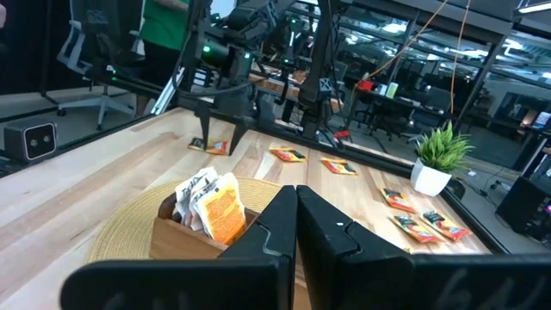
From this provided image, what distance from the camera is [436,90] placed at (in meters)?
3.979

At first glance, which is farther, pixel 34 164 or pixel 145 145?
pixel 145 145

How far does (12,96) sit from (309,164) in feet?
10.346

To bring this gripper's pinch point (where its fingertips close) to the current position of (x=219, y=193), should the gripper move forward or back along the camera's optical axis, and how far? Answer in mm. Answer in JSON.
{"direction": "forward", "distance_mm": 172}

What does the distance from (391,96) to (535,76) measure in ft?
6.265

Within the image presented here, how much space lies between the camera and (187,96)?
0.521m

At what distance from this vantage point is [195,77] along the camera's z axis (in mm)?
753

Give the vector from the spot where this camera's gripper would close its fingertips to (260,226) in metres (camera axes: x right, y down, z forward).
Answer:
(-0.014, 0.000, -0.037)

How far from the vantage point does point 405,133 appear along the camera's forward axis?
4.200 meters

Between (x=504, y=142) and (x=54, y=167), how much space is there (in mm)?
5208

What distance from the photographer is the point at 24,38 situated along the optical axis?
7.982 feet

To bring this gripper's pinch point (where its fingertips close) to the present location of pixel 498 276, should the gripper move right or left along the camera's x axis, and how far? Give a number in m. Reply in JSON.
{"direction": "right", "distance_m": 0.018}

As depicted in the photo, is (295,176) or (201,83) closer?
(295,176)

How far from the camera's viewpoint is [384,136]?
4280 millimetres

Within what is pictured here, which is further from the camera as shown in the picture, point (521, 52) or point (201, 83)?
point (521, 52)

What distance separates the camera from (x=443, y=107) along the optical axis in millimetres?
4015

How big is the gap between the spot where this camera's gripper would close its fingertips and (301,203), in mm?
21

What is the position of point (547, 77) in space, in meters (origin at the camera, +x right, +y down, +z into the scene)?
(3.723, -1.062, 3.772)

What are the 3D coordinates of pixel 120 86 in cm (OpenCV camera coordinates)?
(-43.7, -19.7, 79.5)

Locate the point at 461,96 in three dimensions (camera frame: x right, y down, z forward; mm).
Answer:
(2645, -838, 3919)

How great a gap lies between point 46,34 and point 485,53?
5.104 meters

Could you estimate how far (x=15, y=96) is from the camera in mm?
2541

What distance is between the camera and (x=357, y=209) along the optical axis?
51.0 centimetres

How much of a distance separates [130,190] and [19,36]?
3.036 meters

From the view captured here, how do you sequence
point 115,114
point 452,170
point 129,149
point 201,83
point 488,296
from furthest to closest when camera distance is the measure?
point 115,114 > point 201,83 > point 452,170 > point 129,149 > point 488,296

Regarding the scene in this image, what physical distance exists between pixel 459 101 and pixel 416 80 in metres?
0.672

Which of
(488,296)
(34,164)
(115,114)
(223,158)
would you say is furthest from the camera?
(115,114)
